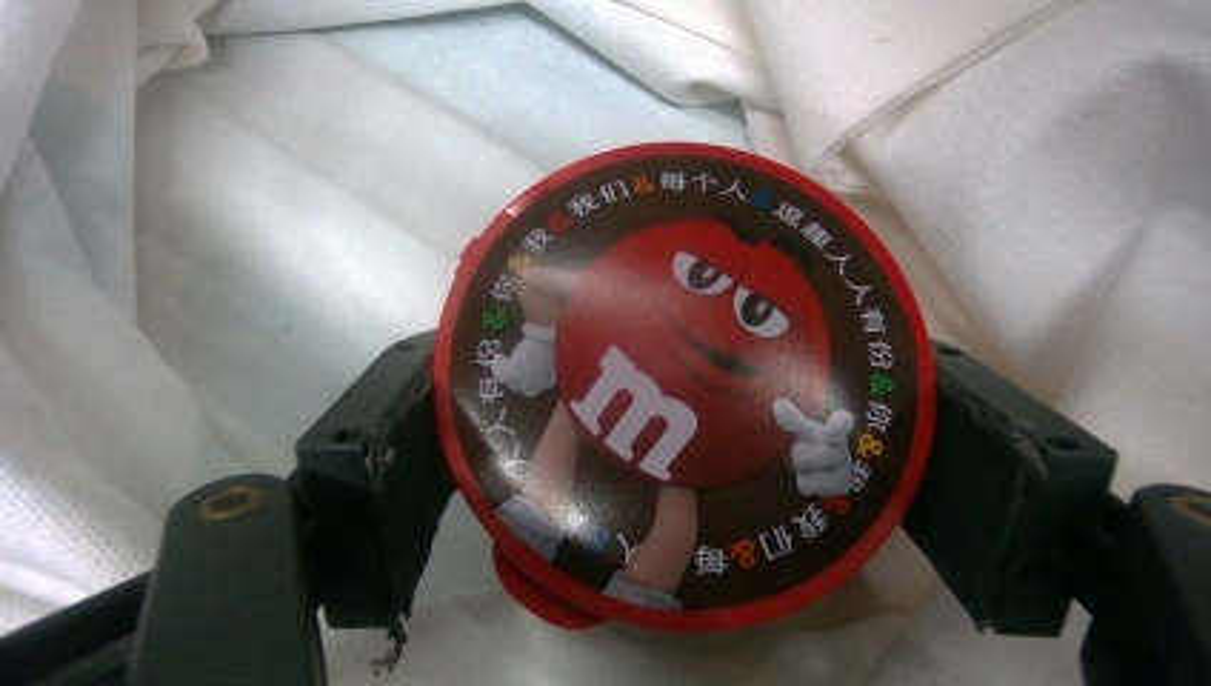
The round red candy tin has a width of 66 mm.
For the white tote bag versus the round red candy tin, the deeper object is the white tote bag.
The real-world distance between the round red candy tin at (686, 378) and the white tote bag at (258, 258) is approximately 134 mm.
